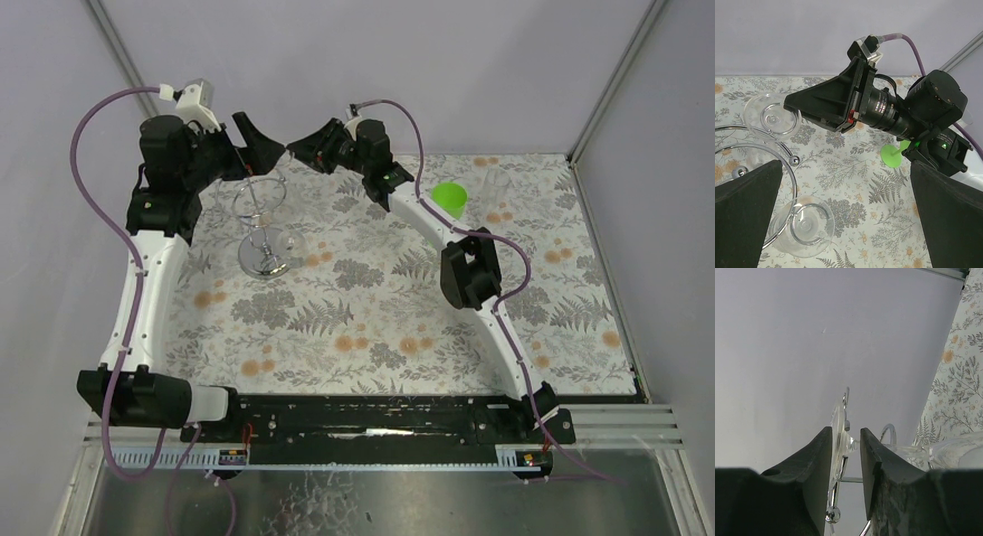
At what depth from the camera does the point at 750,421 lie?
1.905 ft

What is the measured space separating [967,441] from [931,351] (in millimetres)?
276

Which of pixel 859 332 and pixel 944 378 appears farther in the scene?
pixel 859 332

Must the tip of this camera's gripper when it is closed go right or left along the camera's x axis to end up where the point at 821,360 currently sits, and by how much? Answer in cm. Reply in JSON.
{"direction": "left", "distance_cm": 6.7}

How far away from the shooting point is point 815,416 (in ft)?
1.96

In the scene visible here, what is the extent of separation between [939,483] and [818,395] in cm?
55.4

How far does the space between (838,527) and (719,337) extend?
69.1 centimetres

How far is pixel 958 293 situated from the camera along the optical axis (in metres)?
0.52

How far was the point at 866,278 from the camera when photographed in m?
0.50

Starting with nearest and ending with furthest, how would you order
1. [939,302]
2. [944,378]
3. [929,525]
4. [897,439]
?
[929,525], [944,378], [939,302], [897,439]

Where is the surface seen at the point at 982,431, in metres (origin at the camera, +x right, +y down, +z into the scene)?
(0.219, 0.048, 0.358)

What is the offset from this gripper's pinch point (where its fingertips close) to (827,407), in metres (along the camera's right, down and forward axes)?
(-0.056, -0.006, 0.443)

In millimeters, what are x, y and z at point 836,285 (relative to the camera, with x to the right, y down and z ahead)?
(-27, -265, 496)

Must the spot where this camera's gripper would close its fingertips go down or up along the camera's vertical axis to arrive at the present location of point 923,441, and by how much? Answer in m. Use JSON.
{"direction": "down", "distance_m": 0.076}

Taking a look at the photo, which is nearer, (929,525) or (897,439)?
(929,525)

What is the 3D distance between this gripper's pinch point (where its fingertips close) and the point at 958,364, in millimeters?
383

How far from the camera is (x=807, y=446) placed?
0.11 meters

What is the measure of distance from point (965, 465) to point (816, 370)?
0.39 meters

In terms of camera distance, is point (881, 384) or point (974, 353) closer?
point (974, 353)

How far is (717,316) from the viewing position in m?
0.49

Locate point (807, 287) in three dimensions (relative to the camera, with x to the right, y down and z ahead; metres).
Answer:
(-0.094, -0.258, 0.490)

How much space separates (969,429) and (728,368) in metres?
0.55

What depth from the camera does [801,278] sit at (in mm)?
484

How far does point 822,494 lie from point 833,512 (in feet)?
0.31

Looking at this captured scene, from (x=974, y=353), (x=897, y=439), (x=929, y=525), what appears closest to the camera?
(x=929, y=525)

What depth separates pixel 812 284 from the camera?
490 millimetres

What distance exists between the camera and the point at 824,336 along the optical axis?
1.741 feet
